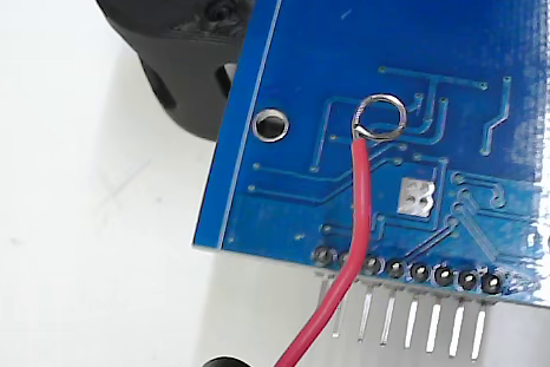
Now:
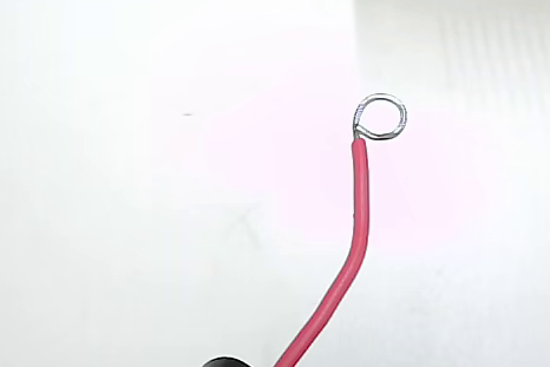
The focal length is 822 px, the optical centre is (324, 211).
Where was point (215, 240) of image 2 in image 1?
out of view
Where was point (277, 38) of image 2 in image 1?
[123, 331]
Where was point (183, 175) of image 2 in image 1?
out of view
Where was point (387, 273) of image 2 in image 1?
out of view
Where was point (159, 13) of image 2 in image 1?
[21, 268]
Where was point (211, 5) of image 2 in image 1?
[69, 270]
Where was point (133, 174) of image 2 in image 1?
out of view
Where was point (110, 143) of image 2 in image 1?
out of view
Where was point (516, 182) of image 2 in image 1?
out of view
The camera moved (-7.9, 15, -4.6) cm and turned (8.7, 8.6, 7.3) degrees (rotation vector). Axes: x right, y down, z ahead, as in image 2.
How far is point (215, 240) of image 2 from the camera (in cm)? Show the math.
Match in image 1: out of view, so can't triangulate
Depth: about 24.9 cm
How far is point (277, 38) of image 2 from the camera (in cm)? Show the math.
Match in image 1: (123, 331)
Lens distortion: too large to triangulate
Depth: about 28.4 cm
